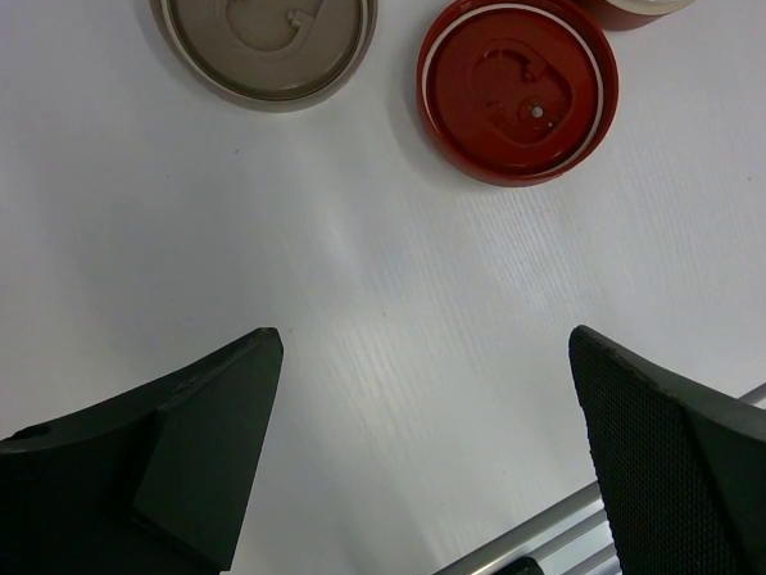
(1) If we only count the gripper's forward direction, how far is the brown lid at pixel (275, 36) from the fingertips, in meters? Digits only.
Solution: 0.194
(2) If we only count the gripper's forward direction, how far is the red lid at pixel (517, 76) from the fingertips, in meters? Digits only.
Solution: 0.202
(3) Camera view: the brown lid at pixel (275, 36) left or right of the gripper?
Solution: left
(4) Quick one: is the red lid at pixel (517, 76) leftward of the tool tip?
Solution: no
